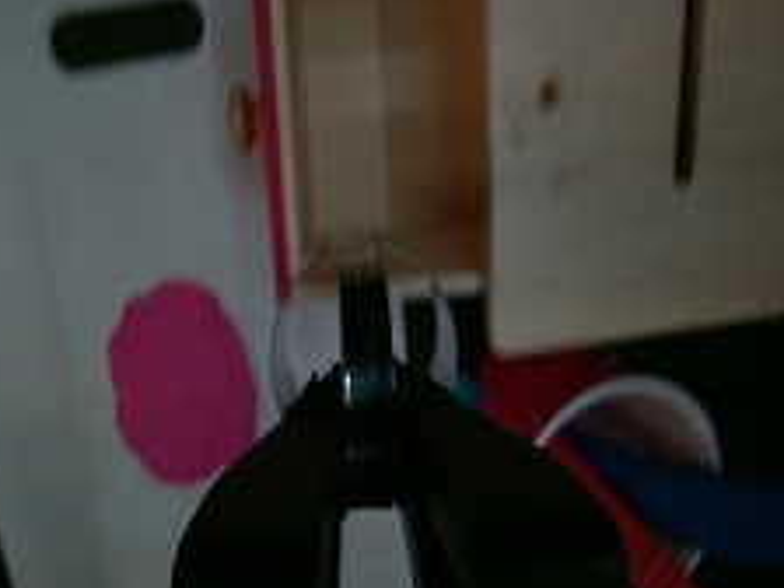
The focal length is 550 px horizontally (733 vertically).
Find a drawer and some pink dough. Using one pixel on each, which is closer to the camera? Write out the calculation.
Drawer: at (568, 96), depth ~ 19.7 cm
Pink dough: at (183, 372), depth ~ 33.4 cm
Depths: 19.7 < 33.4
Answer: drawer
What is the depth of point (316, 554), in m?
0.073
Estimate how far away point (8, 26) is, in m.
0.287
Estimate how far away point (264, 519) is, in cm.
7.8
